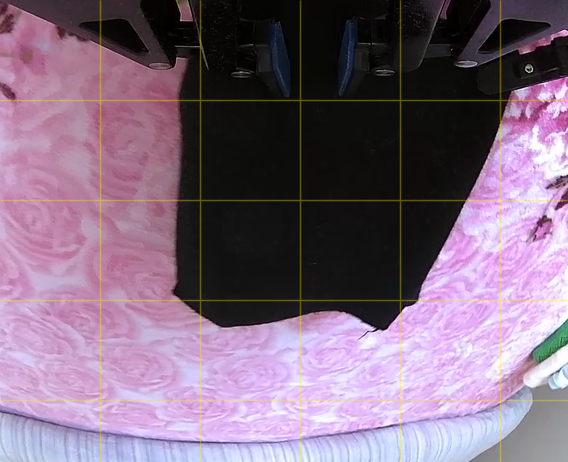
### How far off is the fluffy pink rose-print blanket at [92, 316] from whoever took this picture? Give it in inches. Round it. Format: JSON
{"value_in": 14}

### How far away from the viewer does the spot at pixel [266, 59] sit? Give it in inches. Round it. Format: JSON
{"value_in": 4}

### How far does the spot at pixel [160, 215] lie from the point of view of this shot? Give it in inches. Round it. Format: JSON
{"value_in": 11}

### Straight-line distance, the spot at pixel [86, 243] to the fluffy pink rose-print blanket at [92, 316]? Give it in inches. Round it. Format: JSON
{"value_in": 4}

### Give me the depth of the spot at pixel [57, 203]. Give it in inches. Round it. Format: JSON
{"value_in": 10}

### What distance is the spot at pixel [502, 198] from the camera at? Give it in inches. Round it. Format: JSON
{"value_in": 12}

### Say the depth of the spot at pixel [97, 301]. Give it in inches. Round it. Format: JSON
{"value_in": 13}

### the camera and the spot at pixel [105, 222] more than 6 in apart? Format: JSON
{"value": true}

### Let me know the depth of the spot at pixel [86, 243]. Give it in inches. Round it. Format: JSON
{"value_in": 11}

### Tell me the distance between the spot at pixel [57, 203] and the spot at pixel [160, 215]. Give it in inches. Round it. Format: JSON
{"value_in": 3}

